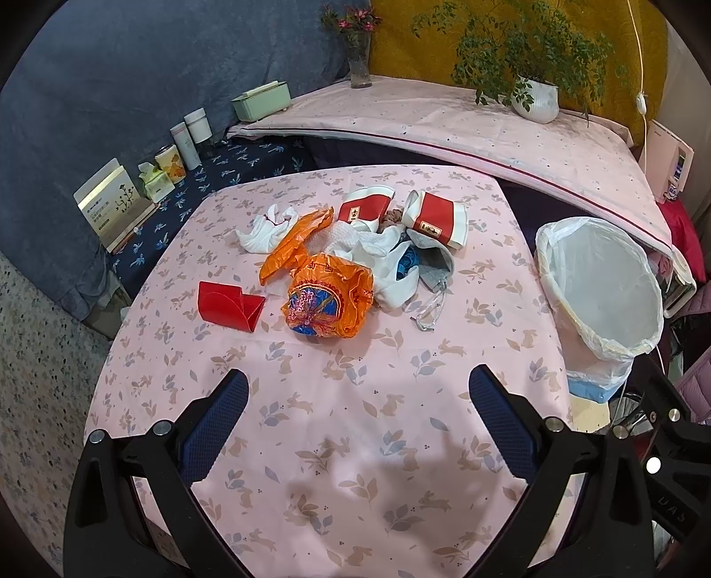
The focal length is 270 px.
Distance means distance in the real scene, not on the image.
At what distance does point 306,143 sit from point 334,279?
73.4 cm

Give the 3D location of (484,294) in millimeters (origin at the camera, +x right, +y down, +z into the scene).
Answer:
(152, 7, 300)

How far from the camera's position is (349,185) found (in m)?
0.485

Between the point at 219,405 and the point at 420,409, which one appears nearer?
the point at 219,405

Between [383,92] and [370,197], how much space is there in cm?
78.0

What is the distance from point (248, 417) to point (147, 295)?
33.6 cm

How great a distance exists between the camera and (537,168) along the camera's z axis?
0.403m

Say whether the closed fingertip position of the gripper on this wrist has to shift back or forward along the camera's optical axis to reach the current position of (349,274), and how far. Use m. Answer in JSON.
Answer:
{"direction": "forward", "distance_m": 0.138}

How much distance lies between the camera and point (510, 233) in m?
0.355

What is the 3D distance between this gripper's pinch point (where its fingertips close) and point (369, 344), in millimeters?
157

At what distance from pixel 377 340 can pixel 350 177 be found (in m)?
0.351

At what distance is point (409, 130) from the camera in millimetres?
526

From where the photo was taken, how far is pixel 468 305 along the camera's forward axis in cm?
29.5

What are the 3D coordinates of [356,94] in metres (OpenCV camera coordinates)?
(0.001, -0.756, 0.871)

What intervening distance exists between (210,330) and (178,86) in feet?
3.021

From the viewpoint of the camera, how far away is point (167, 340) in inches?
12.91

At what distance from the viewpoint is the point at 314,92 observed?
97.1 centimetres

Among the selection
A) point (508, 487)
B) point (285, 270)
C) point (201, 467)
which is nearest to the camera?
point (201, 467)

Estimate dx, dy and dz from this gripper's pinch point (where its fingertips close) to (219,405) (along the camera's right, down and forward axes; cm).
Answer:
(-4.9, 0.7, -4.7)

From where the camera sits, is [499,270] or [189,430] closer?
[189,430]

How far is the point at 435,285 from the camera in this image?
0.308 m

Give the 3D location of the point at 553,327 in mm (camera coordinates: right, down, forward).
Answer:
(226, 45, 254)

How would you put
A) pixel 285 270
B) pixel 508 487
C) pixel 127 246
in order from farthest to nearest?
pixel 127 246, pixel 285 270, pixel 508 487

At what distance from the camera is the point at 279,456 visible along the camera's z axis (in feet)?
0.721

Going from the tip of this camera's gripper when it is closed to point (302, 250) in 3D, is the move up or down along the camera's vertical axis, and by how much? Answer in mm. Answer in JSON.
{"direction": "up", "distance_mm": 78}

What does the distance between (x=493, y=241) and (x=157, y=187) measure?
94.7cm

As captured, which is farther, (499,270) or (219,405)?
(499,270)
